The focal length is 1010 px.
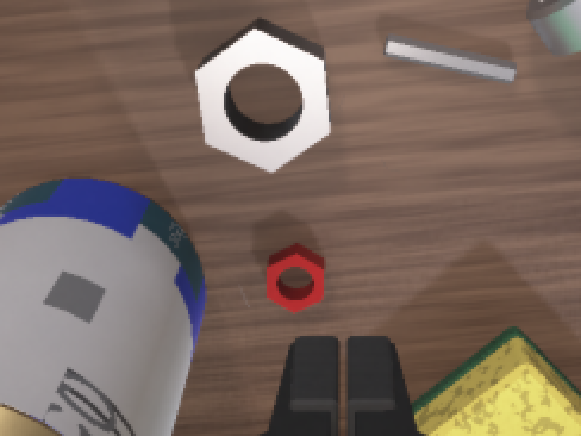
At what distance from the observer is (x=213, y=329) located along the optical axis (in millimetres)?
299

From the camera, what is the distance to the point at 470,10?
263 mm

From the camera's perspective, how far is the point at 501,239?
28.5 cm

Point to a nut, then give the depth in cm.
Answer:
(251,132), 26.6 cm

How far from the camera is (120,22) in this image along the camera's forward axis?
268 mm
